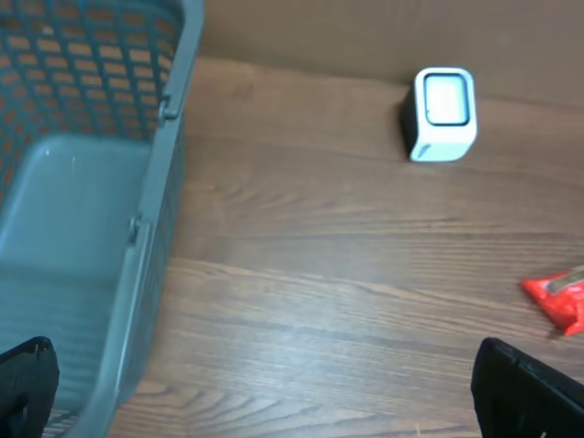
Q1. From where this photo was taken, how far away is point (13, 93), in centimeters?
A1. 46.5 cm

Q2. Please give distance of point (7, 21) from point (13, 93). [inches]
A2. 3.9 in

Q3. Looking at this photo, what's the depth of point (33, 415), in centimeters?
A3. 8.0 cm

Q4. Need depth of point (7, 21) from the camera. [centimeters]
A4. 39.5 cm

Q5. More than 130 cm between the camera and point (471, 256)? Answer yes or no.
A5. no

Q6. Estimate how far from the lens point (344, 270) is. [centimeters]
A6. 55.8 cm

